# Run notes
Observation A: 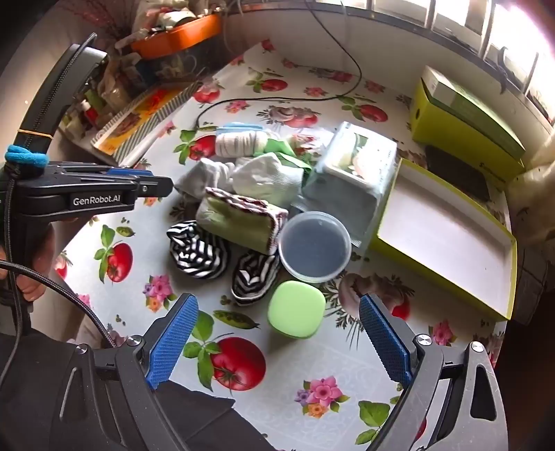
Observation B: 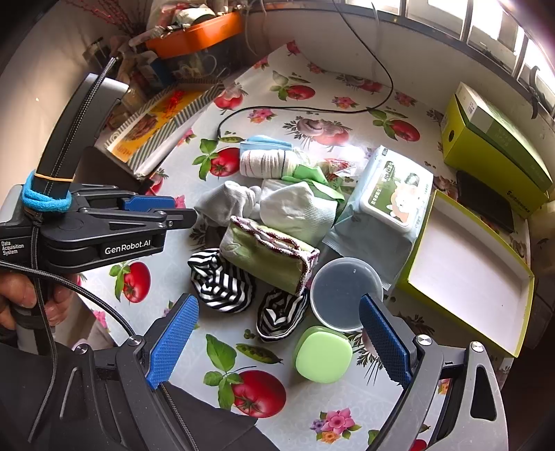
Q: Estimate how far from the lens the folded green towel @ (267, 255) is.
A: 8.9in
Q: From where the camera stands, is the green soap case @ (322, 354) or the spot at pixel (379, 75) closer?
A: The green soap case @ (322, 354)
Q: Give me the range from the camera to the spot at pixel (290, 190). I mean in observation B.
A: 9.4in
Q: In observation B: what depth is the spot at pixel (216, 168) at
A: 13.6in
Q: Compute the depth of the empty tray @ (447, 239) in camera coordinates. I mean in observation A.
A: 9.6in
